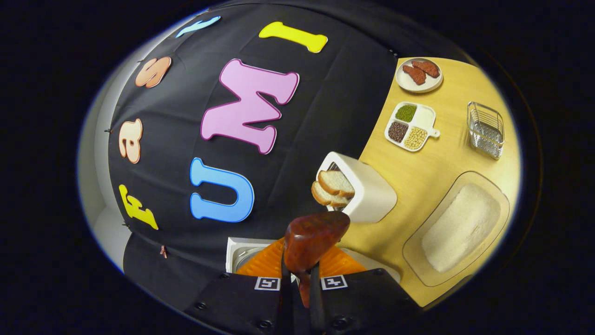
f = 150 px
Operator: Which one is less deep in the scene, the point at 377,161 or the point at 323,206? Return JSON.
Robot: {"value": "point at 377,161"}
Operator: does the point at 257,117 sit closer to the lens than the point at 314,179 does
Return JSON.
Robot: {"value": true}
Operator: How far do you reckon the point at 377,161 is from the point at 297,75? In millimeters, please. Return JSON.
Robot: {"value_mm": 451}
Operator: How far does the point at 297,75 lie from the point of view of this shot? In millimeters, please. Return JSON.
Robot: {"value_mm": 441}
